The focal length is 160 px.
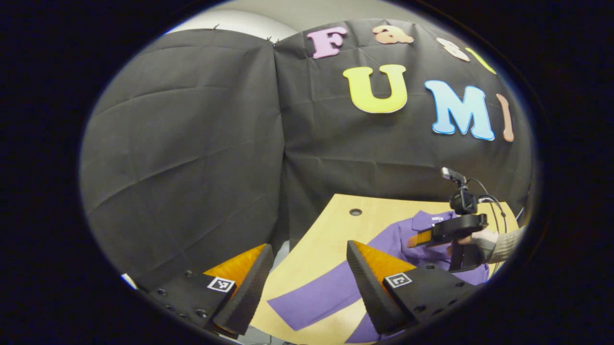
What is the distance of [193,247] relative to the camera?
1.719 ft

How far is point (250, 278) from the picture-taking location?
0.078 meters

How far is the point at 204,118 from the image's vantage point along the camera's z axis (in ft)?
1.926

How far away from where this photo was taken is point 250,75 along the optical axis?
76.4 cm

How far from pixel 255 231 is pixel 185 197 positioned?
55.5 centimetres

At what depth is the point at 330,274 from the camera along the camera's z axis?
0.331 metres

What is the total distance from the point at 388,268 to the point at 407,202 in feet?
2.294

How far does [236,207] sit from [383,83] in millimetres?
1139

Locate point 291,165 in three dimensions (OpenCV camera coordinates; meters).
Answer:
(-0.108, -0.085, 1.109)

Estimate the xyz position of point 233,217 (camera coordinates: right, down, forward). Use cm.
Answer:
(-42.5, 27.9, 78.8)

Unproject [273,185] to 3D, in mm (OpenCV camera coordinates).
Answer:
(-243, 82, 1109)

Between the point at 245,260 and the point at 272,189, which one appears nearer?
the point at 245,260

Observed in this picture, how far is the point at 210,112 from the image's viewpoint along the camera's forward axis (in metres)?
0.610

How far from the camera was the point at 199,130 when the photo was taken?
58.1cm

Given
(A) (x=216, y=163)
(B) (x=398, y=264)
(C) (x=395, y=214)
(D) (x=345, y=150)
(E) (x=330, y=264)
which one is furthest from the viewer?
(D) (x=345, y=150)

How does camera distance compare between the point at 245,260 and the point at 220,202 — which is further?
the point at 220,202

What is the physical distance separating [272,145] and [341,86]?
64.8 cm

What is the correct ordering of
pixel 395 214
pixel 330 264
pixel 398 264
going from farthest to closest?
pixel 395 214 → pixel 330 264 → pixel 398 264

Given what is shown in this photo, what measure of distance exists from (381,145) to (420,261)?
2.034 feet

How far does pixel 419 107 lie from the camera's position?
1.696ft

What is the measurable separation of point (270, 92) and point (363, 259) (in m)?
1.184

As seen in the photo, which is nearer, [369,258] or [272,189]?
[369,258]

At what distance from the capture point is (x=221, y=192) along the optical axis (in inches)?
28.67
